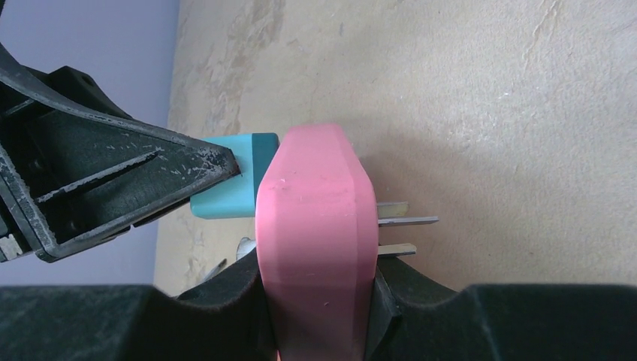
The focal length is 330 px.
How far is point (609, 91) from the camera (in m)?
0.127
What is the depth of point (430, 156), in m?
0.184
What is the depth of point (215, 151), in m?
0.150
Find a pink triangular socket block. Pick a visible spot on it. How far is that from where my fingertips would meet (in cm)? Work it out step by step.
Where the fingertips would meet: at (320, 242), depth ≈ 14.8 cm
Pink triangular socket block: at (317, 217), depth ≈ 8.0 cm
Forward = object depth - fingertip depth = 8.0 - 14.8 = -6.8 cm
Right of the fingertips ≈ 0.0 cm
Down from the fingertips ≈ -1.8 cm
Distance = sqrt(forward^2 + right^2 + down^2) = sqrt((-6.8)^2 + 0.0^2 + (-1.8)^2) = 7.0 cm
